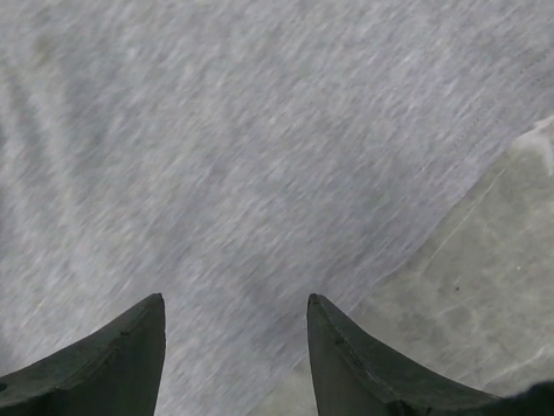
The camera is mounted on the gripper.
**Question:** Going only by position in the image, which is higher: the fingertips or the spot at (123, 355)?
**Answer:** The fingertips

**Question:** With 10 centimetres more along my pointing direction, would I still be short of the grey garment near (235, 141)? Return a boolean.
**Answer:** False

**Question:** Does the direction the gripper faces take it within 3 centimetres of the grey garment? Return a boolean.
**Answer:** True

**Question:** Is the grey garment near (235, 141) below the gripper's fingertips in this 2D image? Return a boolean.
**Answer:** False

